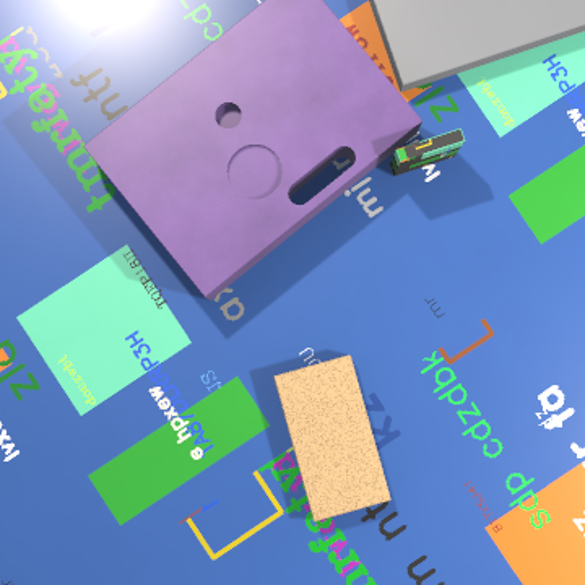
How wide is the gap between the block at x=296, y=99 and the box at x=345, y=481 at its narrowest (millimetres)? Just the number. 78
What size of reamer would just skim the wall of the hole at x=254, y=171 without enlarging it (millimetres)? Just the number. 42
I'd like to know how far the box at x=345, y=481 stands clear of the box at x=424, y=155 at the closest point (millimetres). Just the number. 146
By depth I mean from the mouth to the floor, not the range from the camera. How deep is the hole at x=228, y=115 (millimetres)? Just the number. 12
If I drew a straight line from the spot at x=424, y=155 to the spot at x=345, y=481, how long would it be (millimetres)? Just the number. 256
